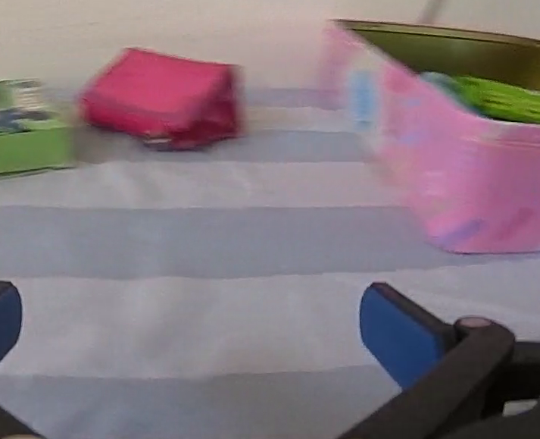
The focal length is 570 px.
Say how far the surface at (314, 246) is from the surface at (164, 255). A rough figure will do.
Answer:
7 centimetres
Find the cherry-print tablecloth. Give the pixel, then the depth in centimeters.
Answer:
not in frame
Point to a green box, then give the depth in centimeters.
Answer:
(6, 140), 30 centimetres
